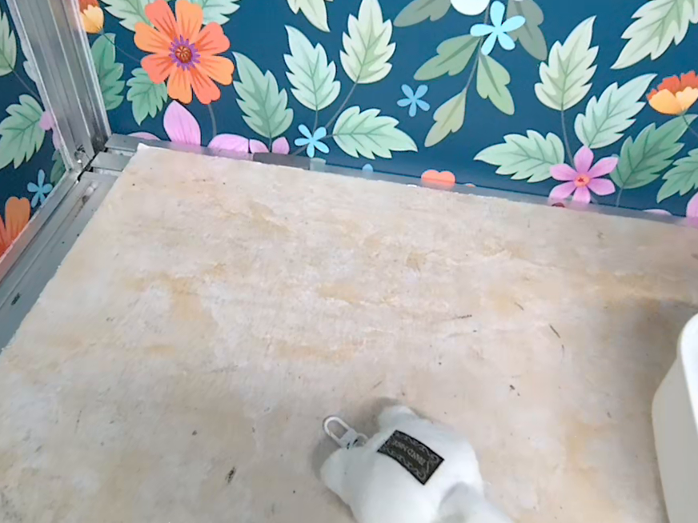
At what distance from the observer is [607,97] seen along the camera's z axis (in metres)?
0.437

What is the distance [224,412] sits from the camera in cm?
32.3

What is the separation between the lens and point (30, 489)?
290 millimetres

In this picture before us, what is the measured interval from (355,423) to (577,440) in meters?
0.135

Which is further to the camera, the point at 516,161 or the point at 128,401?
the point at 516,161

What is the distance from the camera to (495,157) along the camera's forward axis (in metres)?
0.484

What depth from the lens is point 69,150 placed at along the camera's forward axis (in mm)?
507

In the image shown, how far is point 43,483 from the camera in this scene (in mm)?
292

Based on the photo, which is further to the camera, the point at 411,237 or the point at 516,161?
the point at 516,161

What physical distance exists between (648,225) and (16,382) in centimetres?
49.9

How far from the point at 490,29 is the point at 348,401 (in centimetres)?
28.8

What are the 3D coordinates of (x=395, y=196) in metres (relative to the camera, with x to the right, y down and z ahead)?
(0.040, -0.054, 0.473)

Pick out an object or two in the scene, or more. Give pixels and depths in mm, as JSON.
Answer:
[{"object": "white toy", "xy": [411, 498], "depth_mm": 253}]

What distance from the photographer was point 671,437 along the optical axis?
11.83 inches

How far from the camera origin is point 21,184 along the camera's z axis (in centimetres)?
46.4

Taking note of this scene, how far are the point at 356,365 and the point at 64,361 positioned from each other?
185mm

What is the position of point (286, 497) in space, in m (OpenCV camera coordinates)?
(-0.034, 0.119, 0.291)

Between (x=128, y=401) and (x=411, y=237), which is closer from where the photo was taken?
(x=128, y=401)
